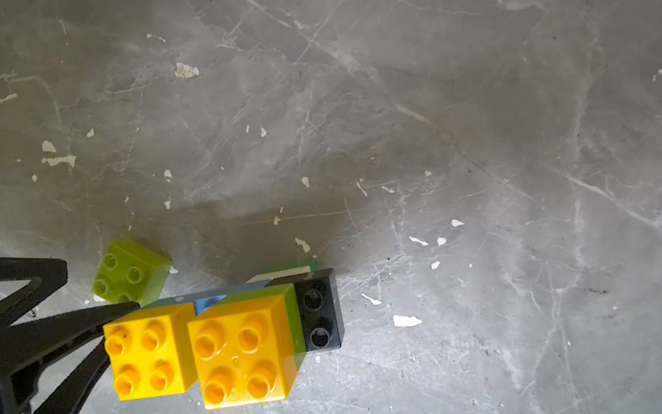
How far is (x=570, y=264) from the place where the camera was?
0.21 metres

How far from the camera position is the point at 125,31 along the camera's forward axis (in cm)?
23.7

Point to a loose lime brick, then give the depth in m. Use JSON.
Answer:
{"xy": [130, 273], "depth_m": 0.216}

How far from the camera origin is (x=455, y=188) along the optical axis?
0.22m

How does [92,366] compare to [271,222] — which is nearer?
[92,366]

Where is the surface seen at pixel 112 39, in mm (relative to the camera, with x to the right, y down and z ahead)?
(-136, -96, 238)

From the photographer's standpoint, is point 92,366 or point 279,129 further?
point 279,129

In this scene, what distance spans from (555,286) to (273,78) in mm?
199

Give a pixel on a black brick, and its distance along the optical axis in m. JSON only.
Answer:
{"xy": [322, 315], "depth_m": 0.176}

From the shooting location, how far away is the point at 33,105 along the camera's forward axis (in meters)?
0.24

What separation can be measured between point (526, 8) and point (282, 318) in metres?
0.20

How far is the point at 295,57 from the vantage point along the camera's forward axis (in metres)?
0.23

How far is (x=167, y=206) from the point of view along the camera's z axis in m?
0.24

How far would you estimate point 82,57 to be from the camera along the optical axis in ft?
0.79

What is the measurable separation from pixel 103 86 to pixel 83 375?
167 mm

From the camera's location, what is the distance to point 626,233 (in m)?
0.21

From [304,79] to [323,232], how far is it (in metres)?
0.09

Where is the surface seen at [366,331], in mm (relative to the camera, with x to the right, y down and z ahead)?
(22, 71, 225)

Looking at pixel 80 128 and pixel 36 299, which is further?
pixel 80 128
